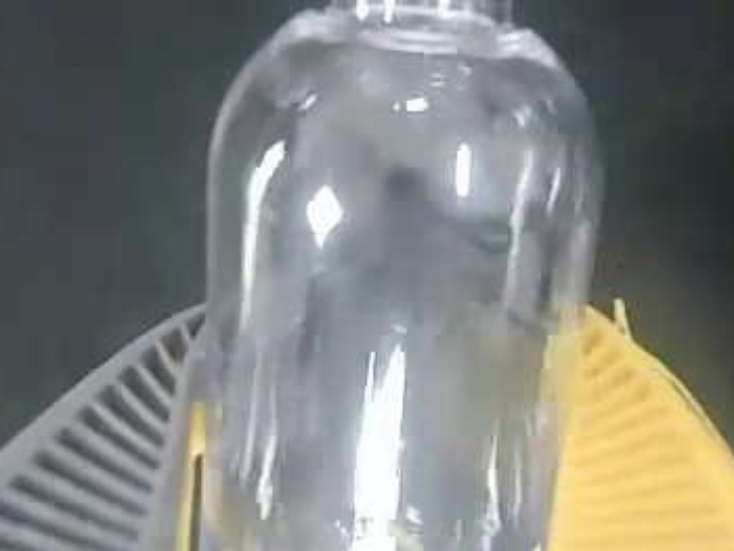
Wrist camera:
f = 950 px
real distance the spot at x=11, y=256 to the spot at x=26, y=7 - 6 cm
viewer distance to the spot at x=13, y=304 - 22 cm
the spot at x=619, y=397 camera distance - 13 cm
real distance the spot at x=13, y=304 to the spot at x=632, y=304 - 14 cm
